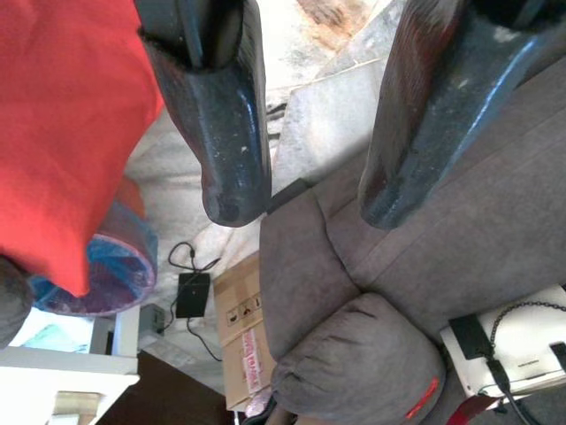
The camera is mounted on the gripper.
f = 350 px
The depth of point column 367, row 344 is 0.61 metres.
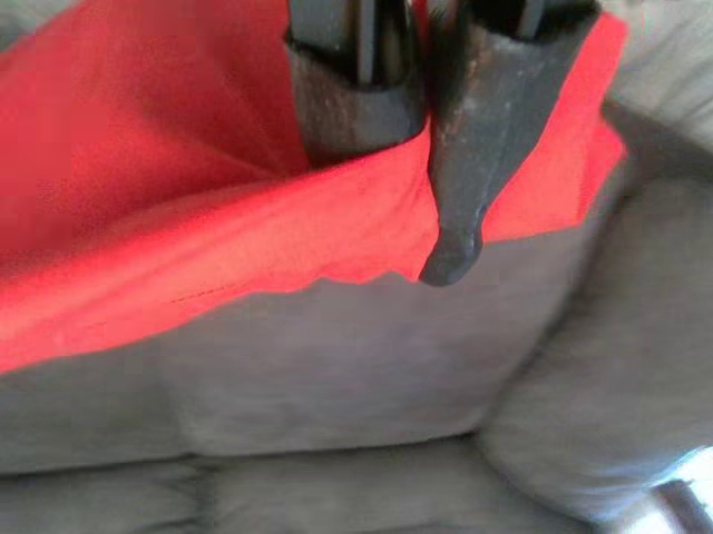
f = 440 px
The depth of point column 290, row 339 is 0.52 metres.
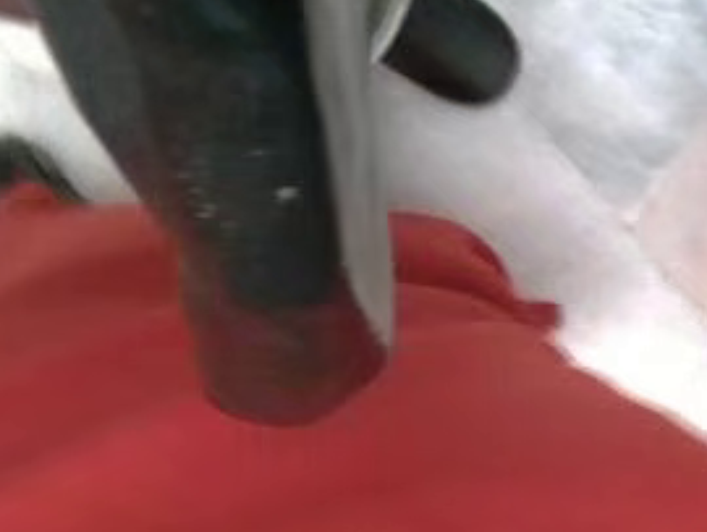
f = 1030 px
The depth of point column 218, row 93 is 0.06 metres.
